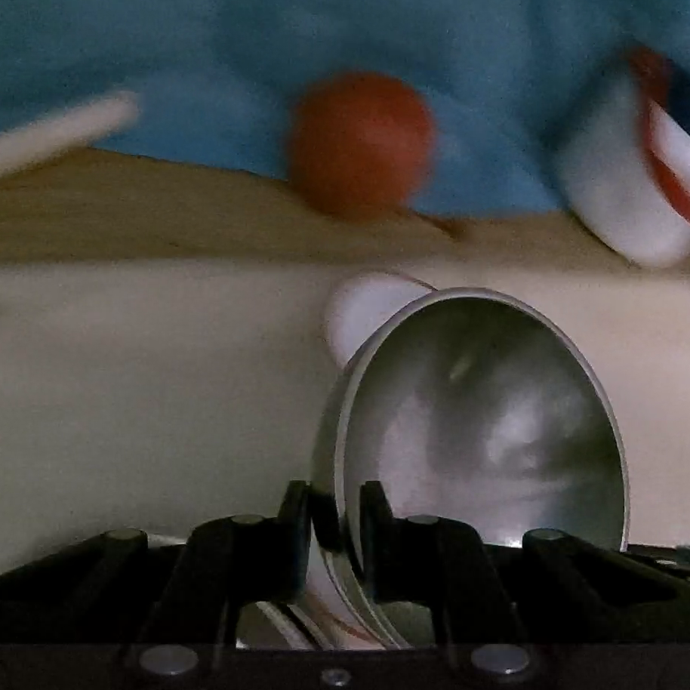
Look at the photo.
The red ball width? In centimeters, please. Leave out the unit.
6.8

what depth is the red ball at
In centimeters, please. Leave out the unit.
24.0

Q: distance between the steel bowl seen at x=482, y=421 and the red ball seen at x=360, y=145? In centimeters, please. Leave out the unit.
13.3

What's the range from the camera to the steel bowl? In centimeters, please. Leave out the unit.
19.5

